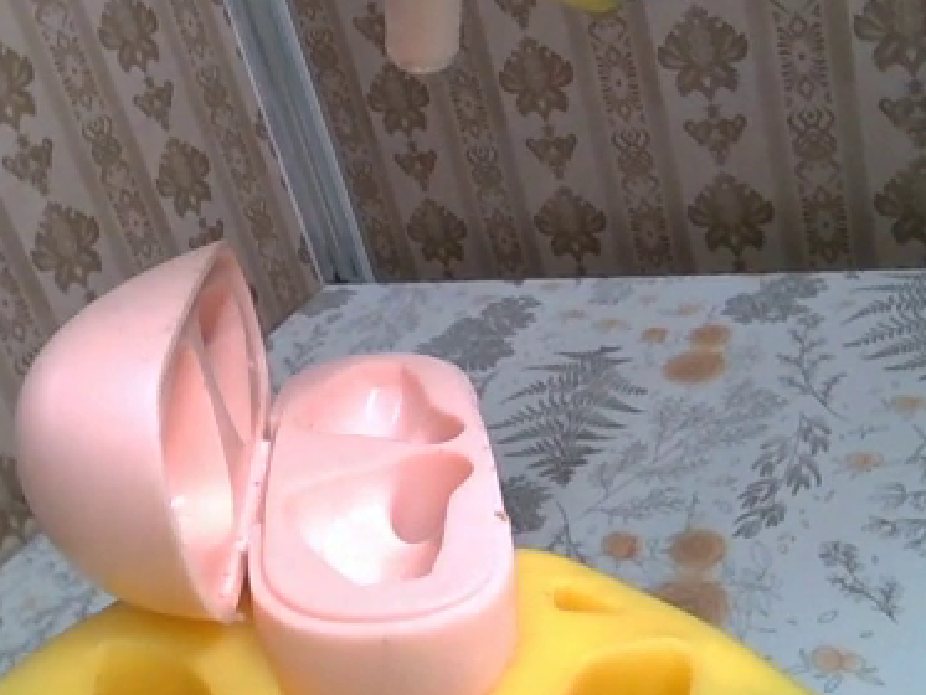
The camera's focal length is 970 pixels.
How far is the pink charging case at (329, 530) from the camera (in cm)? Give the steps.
Real span ≈ 4.3 cm
Opposite edges: (102, 298), (488, 692)
Span in pixels = sqrt((488 - 102)^2 + (692 - 298)^2) = 552 px
Distance = focal length * real span / span in pixels = 970 * 4.3 / 552 = 7.6 cm
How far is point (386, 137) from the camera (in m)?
0.935
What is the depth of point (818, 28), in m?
0.690
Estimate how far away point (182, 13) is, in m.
0.872
